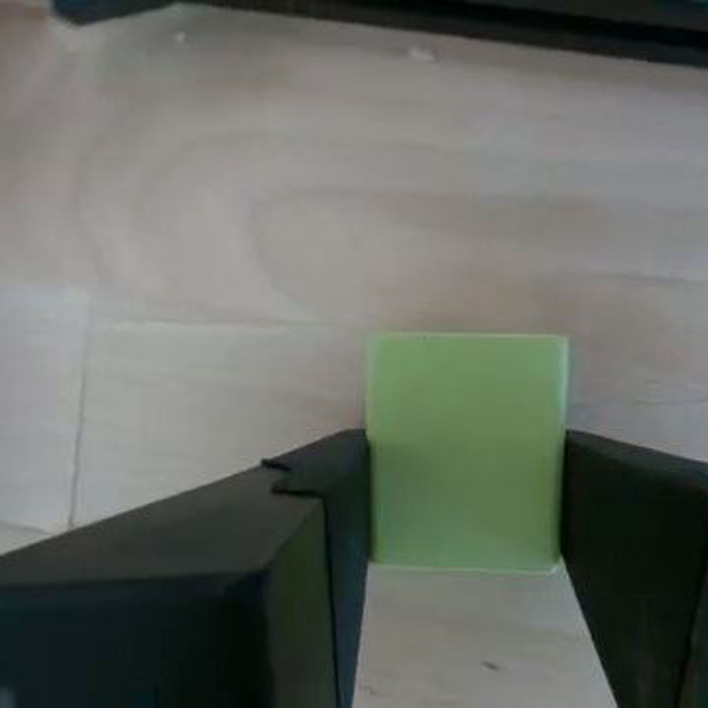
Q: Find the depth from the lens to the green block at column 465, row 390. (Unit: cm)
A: 10.1 centimeters.
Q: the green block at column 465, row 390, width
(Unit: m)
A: 0.030 meters.
